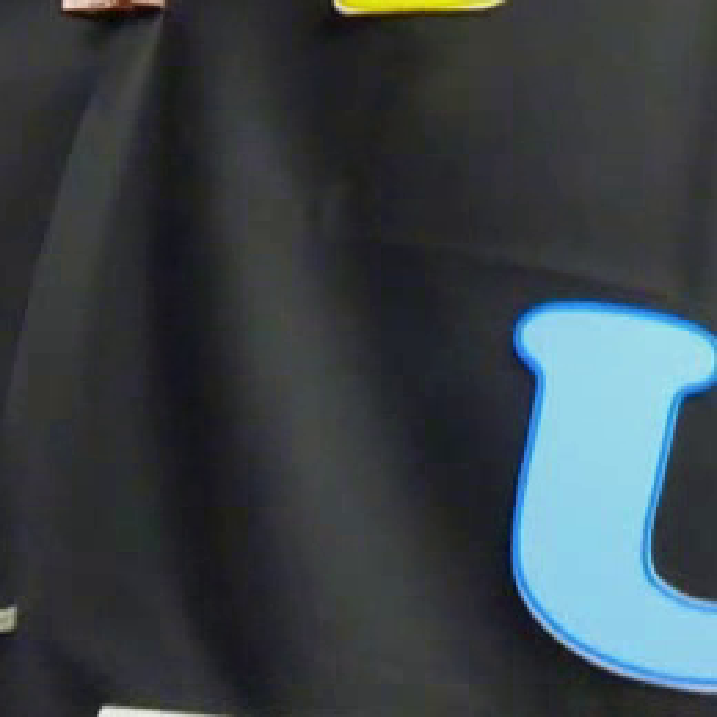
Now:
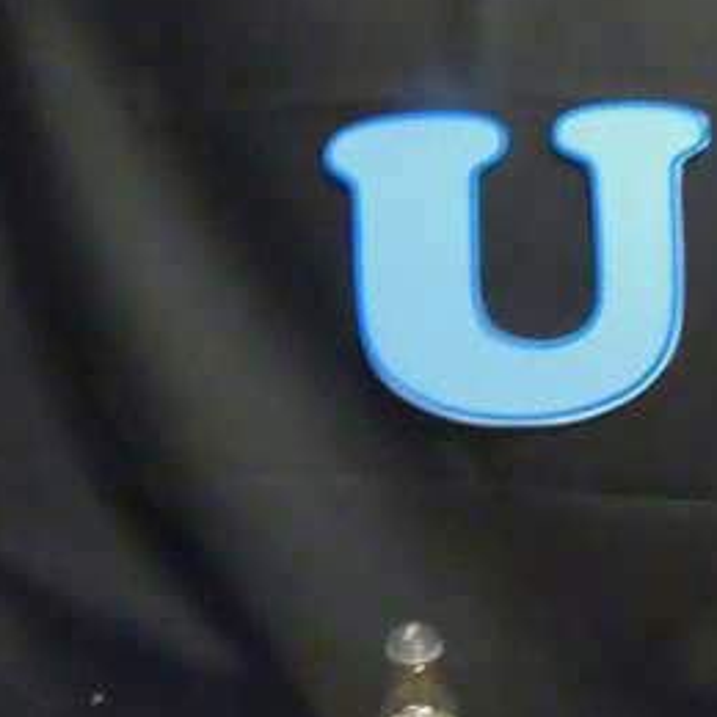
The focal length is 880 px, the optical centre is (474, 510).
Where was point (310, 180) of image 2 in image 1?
[494, 354]
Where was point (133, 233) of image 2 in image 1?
[288, 362]
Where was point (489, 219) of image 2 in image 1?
[683, 451]
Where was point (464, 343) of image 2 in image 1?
[622, 585]
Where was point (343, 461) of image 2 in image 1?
[457, 668]
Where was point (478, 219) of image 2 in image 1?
[671, 449]
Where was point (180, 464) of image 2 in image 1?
[281, 626]
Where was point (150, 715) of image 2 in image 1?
out of view
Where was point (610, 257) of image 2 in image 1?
out of view
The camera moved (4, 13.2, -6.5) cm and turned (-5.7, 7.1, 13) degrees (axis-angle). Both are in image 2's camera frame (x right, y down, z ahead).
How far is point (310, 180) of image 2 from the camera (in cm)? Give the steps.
Same point in image 1: (494, 354)
Lens distortion: too large to triangulate
Depth ≈ 72.9 cm
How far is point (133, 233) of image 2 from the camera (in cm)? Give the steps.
Same point in image 1: (288, 362)
Lens distortion: too large to triangulate
Depth ≈ 74.3 cm
